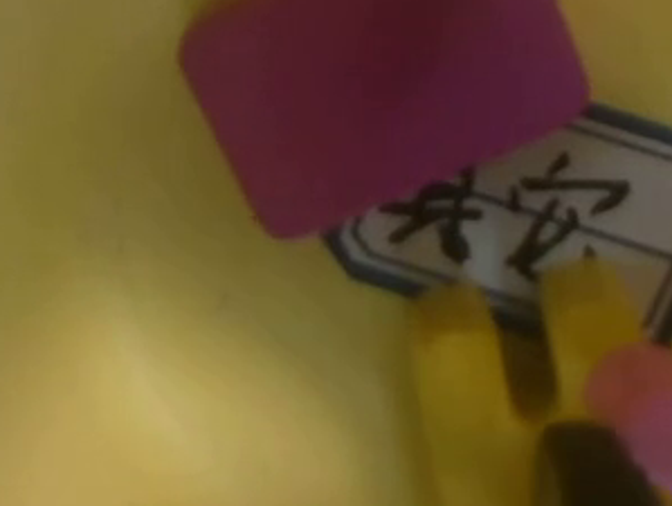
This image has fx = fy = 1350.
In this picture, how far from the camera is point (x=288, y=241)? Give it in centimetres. 13.8 cm from the camera.
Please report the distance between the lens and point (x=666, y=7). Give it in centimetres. Point (x=666, y=7) sits about 13.3 cm away.
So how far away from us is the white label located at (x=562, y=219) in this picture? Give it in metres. It's about 0.139 m away.
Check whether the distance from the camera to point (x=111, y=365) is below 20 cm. yes
